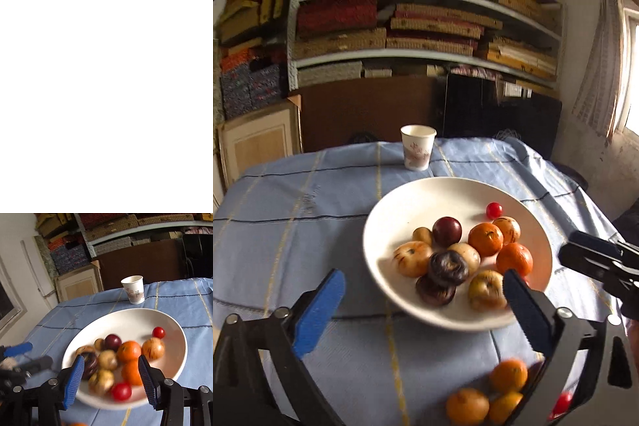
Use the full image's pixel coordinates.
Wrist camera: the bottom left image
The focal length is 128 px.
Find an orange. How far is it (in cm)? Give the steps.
Location: (129, 351)
Endpoints: (117, 356), (140, 346)
Span in pixels = √((140 - 117)² + (356 - 346)²) = 25 px
Physical span ≈ 4.6 cm
Distance = focal length · physical span / span in pixels = 128 · 4.6 / 25 = 23.6 cm
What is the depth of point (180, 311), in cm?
32.1
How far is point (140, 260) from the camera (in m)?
1.07
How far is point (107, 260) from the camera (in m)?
1.18
